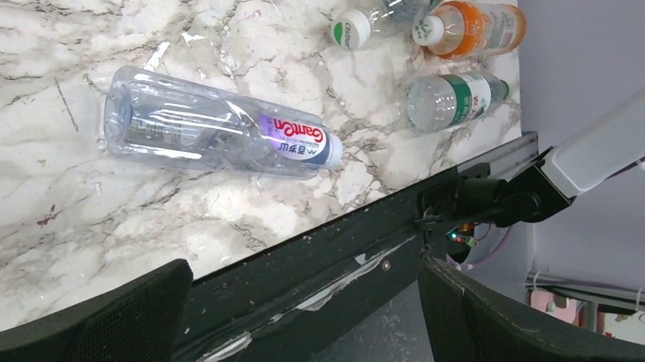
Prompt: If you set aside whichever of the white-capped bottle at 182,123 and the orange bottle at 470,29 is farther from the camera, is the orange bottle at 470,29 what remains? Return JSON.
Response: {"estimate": "no"}

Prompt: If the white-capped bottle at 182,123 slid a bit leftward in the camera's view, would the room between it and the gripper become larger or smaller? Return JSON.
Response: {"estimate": "larger"}

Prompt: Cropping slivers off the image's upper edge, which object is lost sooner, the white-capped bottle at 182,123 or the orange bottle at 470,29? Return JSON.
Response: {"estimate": "the orange bottle"}

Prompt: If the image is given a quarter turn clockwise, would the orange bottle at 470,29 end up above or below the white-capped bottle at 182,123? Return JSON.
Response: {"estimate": "below"}

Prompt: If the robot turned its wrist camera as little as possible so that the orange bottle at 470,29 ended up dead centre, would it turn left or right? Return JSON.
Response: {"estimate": "right"}

